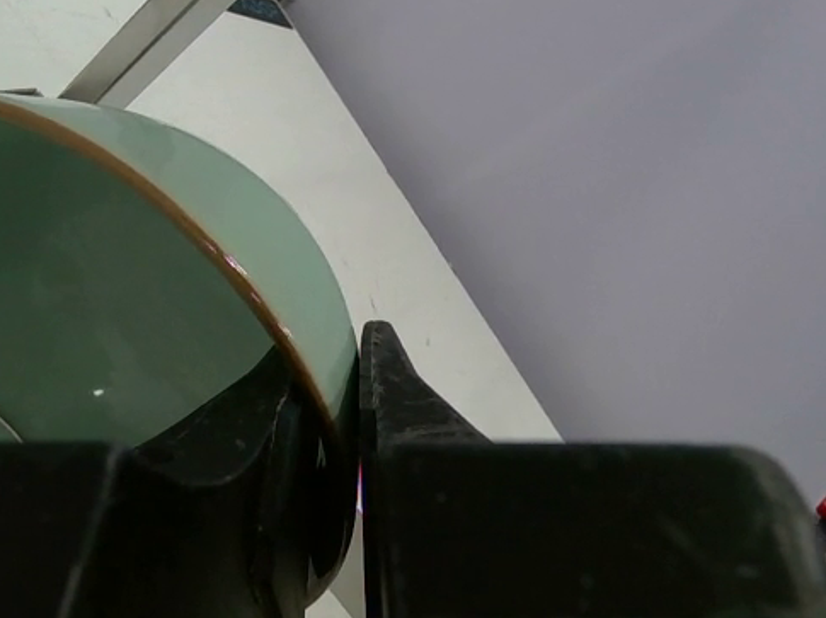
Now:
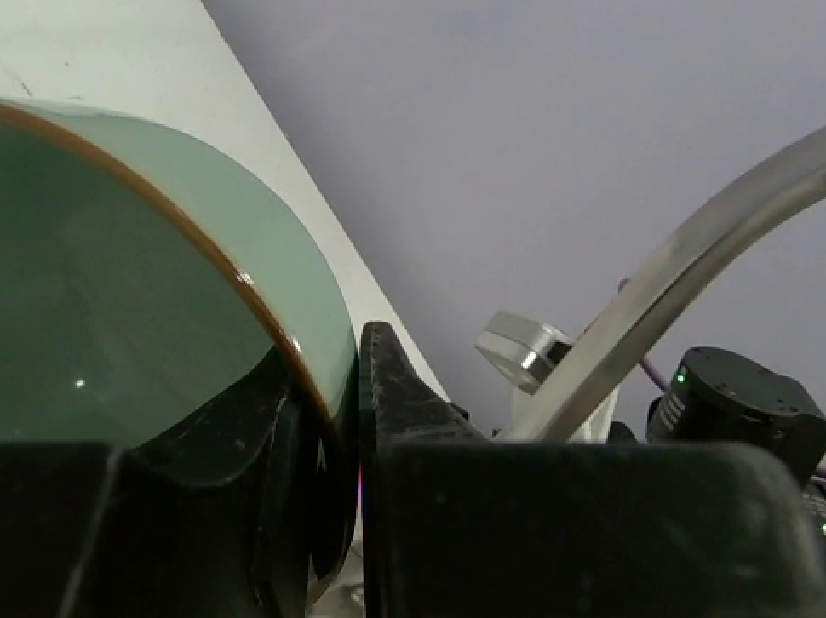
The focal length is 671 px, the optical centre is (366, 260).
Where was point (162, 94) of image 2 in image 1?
[337, 237]
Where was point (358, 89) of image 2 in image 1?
[522, 216]
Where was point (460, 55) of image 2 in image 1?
[629, 179]
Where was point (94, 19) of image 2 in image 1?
[278, 173]
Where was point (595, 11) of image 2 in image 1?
[778, 127]
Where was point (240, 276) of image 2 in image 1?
moved
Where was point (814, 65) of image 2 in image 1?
out of view
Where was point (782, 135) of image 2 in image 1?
out of view
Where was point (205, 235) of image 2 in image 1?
moved
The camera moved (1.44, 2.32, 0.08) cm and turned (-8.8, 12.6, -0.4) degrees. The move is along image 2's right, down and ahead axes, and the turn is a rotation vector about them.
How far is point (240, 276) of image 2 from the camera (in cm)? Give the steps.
Same point in image 1: it moved, so can't triangulate
Depth by eye: about 9.9 cm
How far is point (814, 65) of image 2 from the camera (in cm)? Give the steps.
Same point in image 1: out of view, so can't triangulate
Depth by eye: about 53.6 cm
